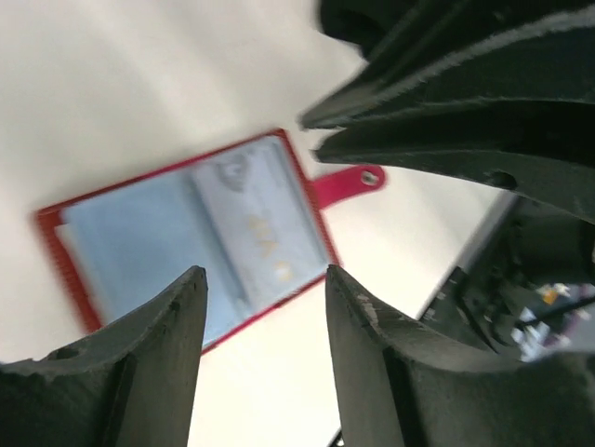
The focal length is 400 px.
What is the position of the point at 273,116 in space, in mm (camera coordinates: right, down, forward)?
(-16, -71, 267)

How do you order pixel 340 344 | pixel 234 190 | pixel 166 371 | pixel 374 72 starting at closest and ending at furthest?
pixel 166 371
pixel 340 344
pixel 374 72
pixel 234 190

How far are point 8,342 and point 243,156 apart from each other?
0.15 meters

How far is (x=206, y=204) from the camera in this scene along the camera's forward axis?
0.22 metres

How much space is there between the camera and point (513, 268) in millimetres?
374

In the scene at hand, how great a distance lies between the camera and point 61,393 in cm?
4.3

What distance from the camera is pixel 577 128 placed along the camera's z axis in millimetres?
119

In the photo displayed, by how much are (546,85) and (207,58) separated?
19.6 cm

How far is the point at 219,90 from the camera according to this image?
0.25 meters

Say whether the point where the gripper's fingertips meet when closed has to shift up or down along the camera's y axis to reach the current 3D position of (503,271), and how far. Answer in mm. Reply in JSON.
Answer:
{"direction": "down", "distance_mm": 23}

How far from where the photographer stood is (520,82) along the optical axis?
11.0cm

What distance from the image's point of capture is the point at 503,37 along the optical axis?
10.7 cm

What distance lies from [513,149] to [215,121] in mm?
170

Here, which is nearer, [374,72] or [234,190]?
[374,72]

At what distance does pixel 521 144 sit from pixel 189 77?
0.608 ft

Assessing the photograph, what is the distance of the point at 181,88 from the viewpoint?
235 millimetres

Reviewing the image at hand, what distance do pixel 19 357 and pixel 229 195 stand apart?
130 millimetres

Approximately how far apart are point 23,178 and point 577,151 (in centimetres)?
22.0

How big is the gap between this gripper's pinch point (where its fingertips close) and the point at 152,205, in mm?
91

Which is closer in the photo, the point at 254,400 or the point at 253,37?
the point at 254,400

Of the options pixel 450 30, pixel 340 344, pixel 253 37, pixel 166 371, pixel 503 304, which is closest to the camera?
pixel 166 371

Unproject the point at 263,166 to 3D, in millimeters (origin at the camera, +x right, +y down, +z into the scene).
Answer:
(-21, -35, 247)

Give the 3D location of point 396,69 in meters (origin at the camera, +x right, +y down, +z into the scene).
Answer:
(0.036, -0.056, 0.150)

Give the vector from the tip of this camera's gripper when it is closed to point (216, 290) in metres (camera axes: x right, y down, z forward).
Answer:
(-0.033, 0.018, 0.072)

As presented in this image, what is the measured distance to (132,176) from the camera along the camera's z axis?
8.37 inches

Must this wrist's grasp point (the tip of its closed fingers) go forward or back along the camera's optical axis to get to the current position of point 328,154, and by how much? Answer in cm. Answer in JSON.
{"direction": "forward", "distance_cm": 2.6}

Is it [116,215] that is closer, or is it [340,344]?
[340,344]
